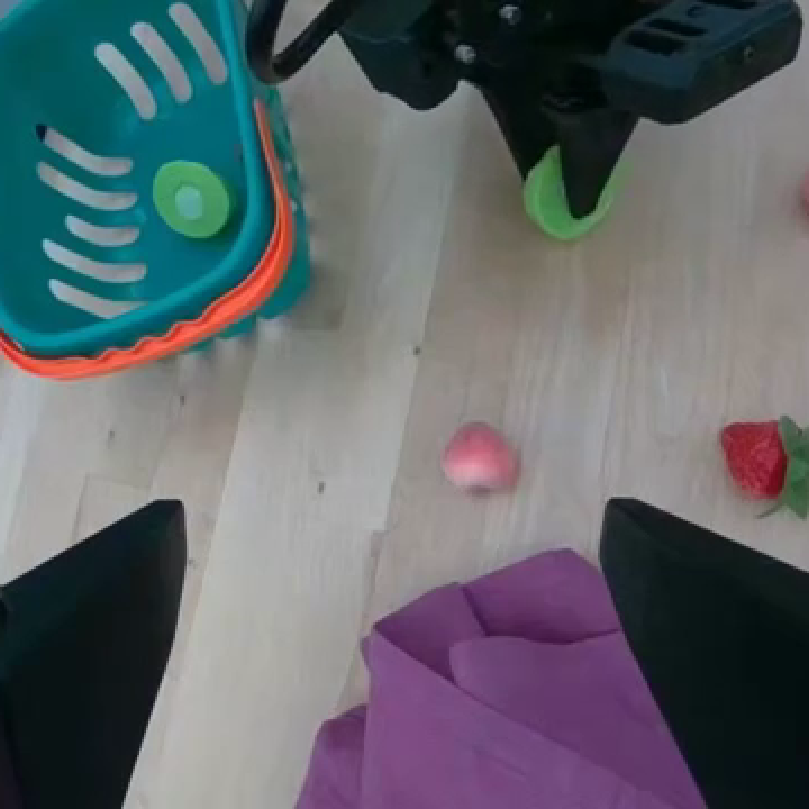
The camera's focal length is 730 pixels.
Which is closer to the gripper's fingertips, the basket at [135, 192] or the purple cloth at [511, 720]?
The purple cloth

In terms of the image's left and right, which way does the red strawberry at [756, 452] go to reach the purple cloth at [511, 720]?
Left

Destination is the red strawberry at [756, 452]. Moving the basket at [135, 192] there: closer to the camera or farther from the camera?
Closer

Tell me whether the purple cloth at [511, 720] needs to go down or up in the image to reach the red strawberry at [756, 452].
Up

